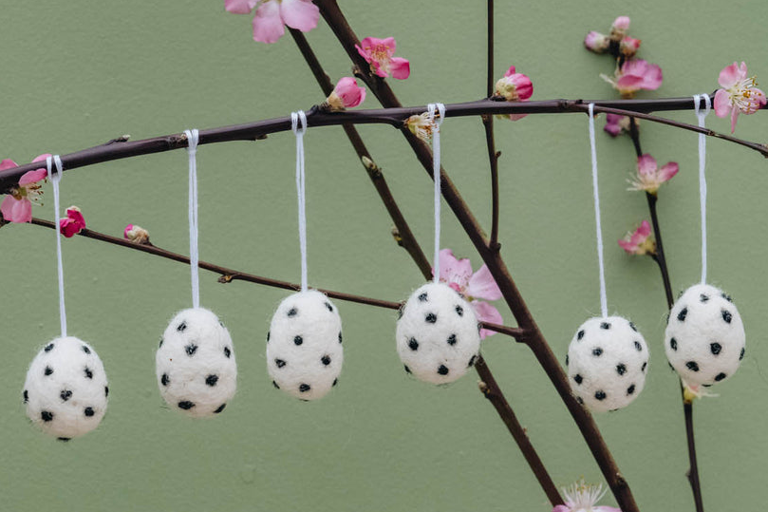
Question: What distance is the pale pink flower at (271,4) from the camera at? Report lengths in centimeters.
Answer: 66.9cm

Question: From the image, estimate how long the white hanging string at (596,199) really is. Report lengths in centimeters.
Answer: 8.5cm

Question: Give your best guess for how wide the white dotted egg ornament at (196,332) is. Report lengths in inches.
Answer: 1.0in

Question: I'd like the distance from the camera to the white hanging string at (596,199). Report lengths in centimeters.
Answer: 62.6cm

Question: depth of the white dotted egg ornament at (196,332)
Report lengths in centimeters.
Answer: 60.3cm

